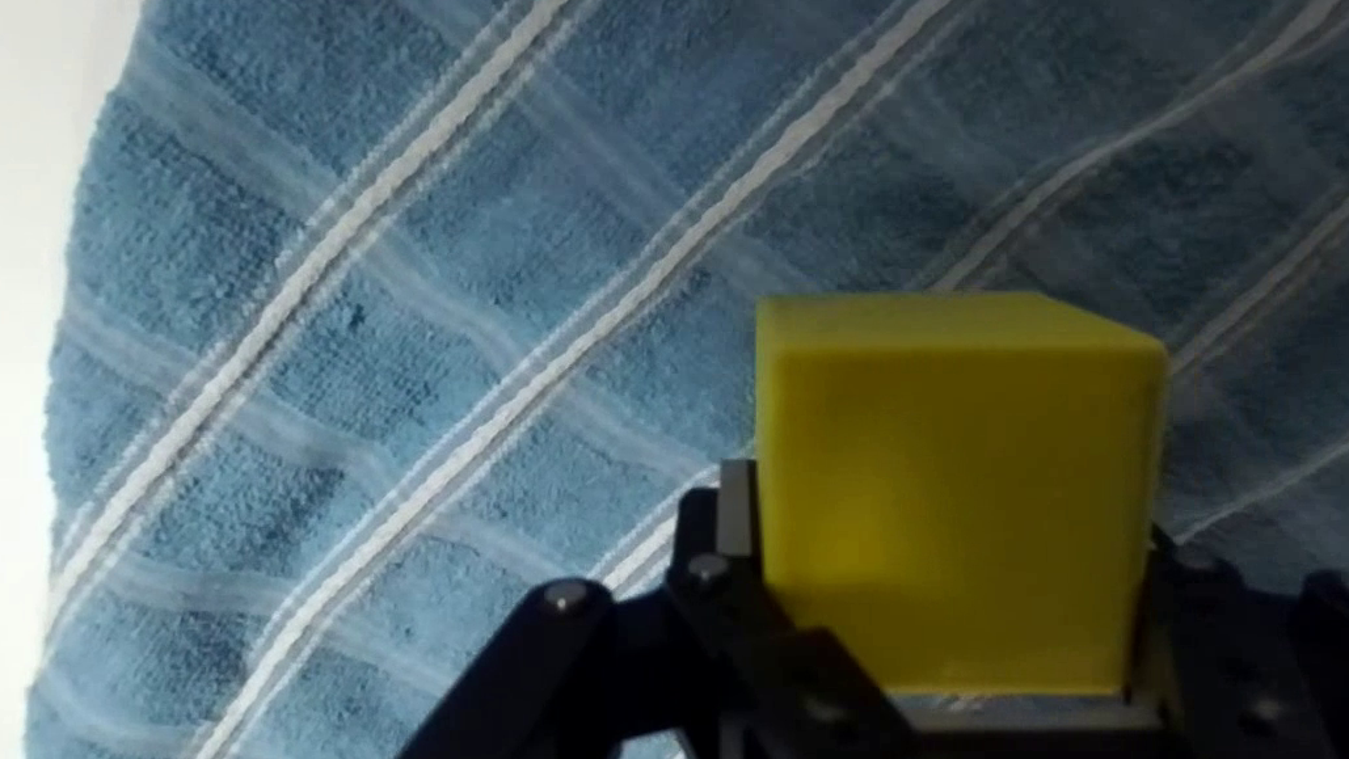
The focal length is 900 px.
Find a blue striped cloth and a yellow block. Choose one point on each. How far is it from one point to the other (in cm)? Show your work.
Blue striped cloth: pixel (479, 151), depth ≈ 19.6 cm
Yellow block: pixel (962, 409), depth ≈ 11.7 cm
Difference across the image ≈ 10.1 cm
Depth difference = 19.6 − 11.7 = 7.9 cm
Distance = √(difference across the image² + depth difference²) = √(10.1² + 7.9²) = 12.8 cm
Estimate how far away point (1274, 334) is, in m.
0.225
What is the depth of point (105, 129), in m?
0.179
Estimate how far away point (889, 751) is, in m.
0.084
